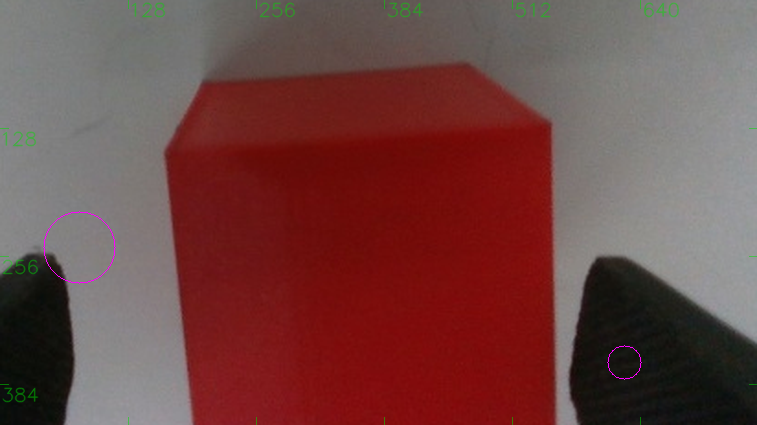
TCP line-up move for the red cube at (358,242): Right 0.5 centimetres, up 1.4 centimetres
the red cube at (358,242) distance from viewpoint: 11.3 centimetres
